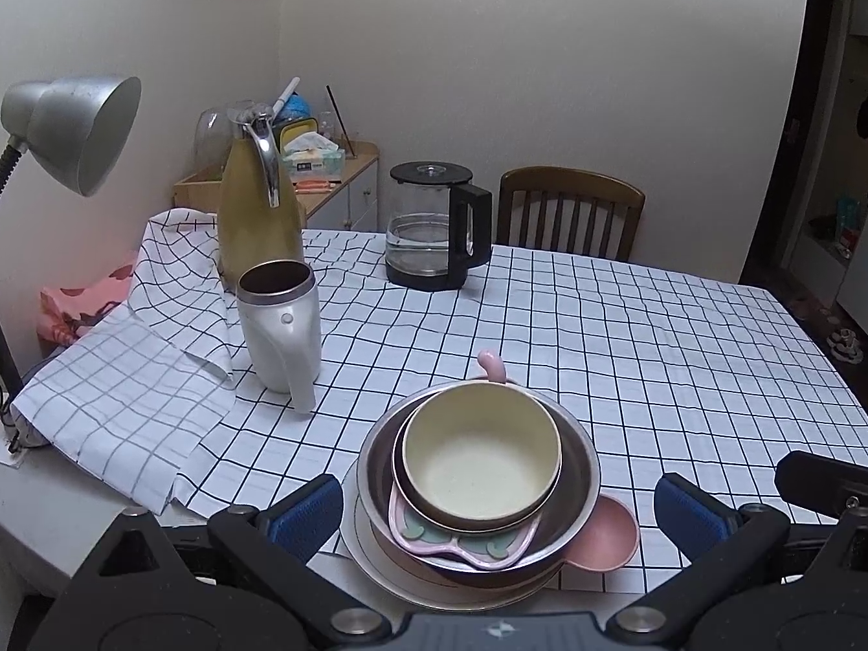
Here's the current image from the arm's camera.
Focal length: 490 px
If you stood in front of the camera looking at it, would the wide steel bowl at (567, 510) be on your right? no
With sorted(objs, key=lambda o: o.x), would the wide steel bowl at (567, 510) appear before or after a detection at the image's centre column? after
